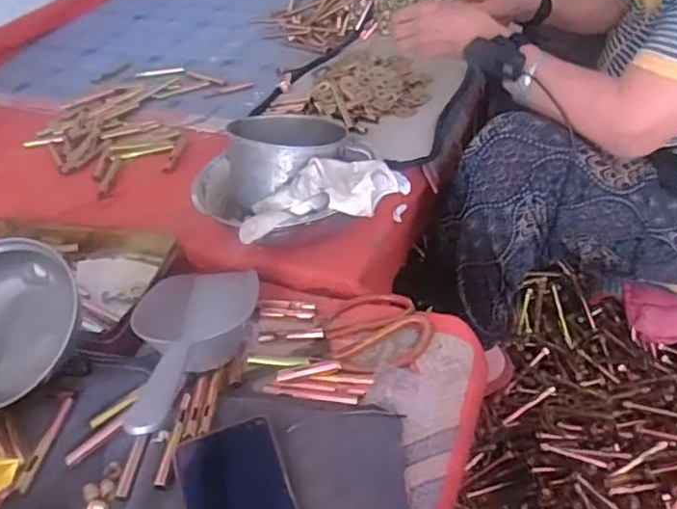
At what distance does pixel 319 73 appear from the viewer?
98.2 centimetres

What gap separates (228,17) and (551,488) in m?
1.041

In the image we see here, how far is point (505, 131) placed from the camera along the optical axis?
722 millimetres

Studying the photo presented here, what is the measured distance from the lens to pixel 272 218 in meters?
0.568

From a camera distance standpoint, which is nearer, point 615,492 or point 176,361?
point 176,361

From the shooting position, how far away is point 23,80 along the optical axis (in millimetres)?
1049

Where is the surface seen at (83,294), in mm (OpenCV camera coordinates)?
(-269, 42, 640)

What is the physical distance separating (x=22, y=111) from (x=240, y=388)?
0.683m

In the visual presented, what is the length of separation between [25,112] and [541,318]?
89.8cm

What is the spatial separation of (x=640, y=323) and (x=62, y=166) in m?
0.846

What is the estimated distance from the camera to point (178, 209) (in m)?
0.743

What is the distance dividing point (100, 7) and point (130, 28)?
14.8 centimetres

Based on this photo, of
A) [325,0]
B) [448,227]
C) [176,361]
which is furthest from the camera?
[325,0]

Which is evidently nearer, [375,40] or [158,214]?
[158,214]

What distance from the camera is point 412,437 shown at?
49.5 centimetres

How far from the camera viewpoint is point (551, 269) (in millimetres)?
1009

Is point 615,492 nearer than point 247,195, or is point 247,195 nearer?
point 247,195

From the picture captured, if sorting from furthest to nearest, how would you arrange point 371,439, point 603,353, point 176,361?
1. point 603,353
2. point 371,439
3. point 176,361

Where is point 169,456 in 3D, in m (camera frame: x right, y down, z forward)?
(-0.129, 0.154, 0.468)

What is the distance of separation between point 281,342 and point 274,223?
11.3 cm

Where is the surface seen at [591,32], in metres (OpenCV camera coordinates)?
(0.416, -0.365, 1.009)

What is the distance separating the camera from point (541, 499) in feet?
2.853

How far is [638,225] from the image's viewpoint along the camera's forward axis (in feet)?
2.485
